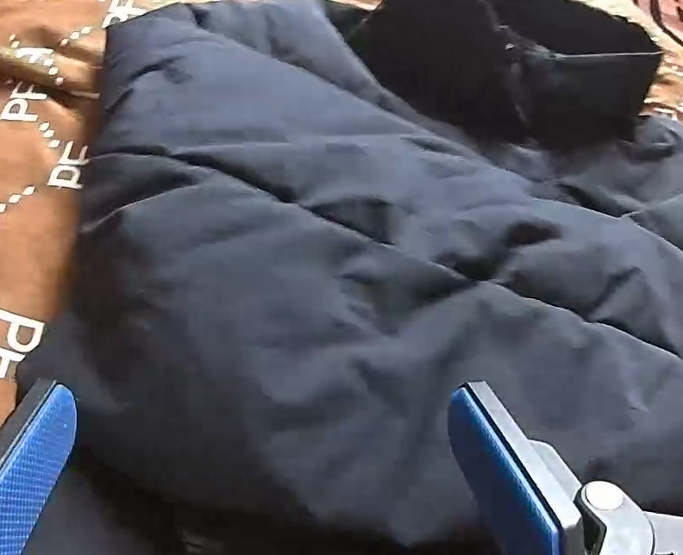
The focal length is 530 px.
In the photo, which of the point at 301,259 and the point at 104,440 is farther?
the point at 301,259

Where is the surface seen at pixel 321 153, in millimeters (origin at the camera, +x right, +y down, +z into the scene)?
(-8, -53, 223)

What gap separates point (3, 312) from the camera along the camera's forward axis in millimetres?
200

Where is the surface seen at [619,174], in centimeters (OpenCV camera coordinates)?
(20.3, -7.0, 34.1)

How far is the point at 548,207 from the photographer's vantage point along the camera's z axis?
246 mm

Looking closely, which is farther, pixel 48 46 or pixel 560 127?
pixel 560 127

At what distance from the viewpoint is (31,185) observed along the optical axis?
0.24 metres

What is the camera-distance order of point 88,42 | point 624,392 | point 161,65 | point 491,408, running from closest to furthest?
point 491,408, point 624,392, point 161,65, point 88,42

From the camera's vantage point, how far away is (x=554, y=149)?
0.35 metres

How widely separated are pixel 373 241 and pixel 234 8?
0.598 feet

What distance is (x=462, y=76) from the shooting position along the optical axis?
0.32m

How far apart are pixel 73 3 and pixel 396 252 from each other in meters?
0.30

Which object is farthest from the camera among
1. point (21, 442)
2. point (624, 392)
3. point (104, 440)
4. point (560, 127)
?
point (560, 127)

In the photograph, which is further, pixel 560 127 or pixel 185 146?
pixel 560 127

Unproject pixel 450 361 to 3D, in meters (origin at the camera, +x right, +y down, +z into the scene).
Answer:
(0.040, 0.031, 0.191)

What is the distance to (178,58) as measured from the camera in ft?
0.76

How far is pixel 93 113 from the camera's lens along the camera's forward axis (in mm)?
267

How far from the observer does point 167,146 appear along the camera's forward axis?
0.20m

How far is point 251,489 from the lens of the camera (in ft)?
0.51

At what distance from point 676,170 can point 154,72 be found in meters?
0.37

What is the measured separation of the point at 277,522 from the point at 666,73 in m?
0.52

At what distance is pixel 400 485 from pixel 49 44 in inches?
13.03

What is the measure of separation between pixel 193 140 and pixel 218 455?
0.12 metres
